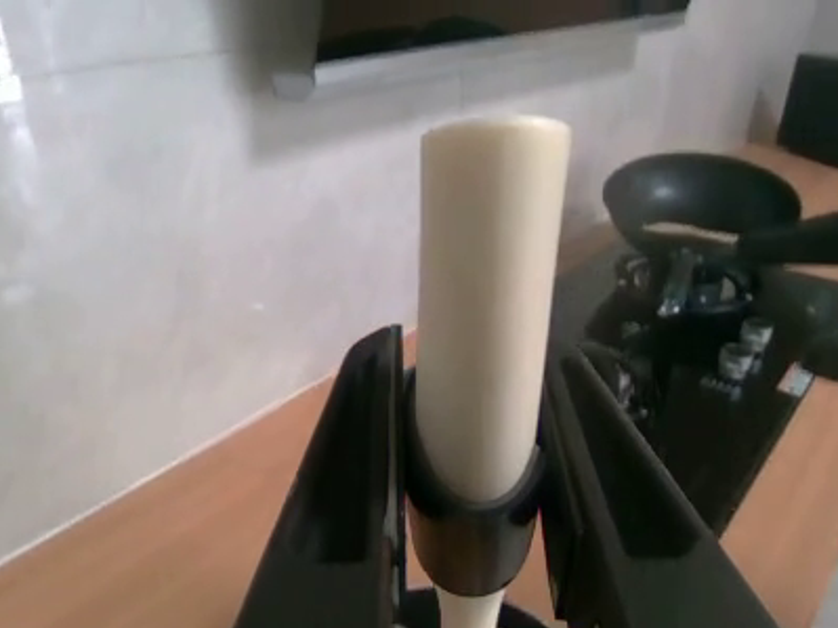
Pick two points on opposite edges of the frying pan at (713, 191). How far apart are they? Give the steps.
True size ≈ 25.6 cm
Opposite edges: (603, 195), (792, 189)
Size in the image = √((792 − 603)² + (195 − 189)²) = 189 px
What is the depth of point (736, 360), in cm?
80.4
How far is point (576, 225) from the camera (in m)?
1.095
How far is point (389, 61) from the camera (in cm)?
60.0
